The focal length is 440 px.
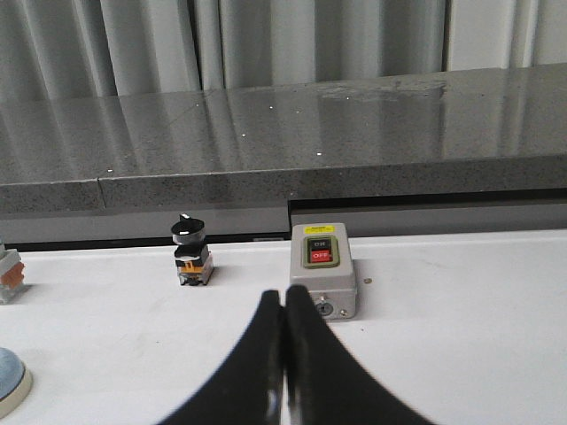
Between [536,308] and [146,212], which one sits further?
[146,212]

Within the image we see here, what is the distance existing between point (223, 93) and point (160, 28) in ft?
0.71

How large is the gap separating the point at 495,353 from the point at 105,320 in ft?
1.14

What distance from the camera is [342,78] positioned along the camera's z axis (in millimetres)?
1102

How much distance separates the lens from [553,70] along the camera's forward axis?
0.92 meters

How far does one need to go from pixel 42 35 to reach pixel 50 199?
72.2cm

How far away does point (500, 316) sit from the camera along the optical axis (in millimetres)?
383

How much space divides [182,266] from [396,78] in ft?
2.39

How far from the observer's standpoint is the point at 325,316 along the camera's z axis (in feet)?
1.29

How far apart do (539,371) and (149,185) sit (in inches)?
16.49

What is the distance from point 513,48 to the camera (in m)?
0.97

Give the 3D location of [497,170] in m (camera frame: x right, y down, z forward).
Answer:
(0.233, -0.034, 0.473)

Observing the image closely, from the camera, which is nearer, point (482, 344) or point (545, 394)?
point (545, 394)

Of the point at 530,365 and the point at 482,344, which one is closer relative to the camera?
the point at 530,365

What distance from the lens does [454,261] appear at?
0.47 metres

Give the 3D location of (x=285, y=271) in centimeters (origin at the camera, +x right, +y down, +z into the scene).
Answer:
(0.6, 7.6, 47.6)

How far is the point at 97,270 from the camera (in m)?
0.51

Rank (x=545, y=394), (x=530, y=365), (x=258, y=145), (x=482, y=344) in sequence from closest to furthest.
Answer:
1. (x=545, y=394)
2. (x=530, y=365)
3. (x=482, y=344)
4. (x=258, y=145)

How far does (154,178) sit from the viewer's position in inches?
20.00

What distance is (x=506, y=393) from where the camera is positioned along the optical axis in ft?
1.02

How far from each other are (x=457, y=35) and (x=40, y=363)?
3.235 feet

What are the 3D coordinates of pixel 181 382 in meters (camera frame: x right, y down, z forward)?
(-0.079, 0.142, 0.347)

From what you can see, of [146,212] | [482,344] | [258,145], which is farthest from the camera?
[258,145]
